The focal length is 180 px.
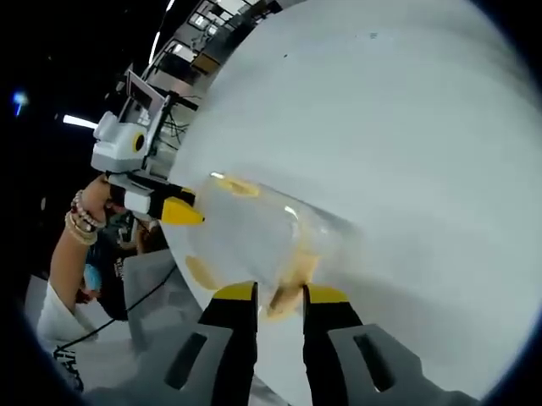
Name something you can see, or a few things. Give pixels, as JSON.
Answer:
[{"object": "yellowish latch", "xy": [288, 298]}]

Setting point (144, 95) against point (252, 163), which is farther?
point (144, 95)

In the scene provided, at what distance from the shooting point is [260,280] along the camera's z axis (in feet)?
0.690

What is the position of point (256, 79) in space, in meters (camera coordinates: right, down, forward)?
(-0.053, -0.318, 0.366)

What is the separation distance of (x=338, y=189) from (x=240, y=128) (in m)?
0.250

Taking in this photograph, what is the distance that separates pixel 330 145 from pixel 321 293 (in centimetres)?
16.3

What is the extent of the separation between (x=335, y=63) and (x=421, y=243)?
28.8cm

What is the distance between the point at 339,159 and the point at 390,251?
0.111m

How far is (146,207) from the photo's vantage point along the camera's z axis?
0.515ft

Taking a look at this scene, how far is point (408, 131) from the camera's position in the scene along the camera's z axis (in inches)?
5.37

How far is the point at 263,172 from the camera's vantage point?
10.22 inches

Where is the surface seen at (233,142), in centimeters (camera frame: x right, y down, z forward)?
(-8.9, -12.8, 34.1)

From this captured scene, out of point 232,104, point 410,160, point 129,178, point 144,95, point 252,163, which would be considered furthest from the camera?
point 144,95

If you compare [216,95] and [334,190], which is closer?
[334,190]

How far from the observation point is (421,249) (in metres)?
0.114

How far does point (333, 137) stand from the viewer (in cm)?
19.6

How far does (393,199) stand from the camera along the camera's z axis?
140mm

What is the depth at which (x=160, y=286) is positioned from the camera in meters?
0.358
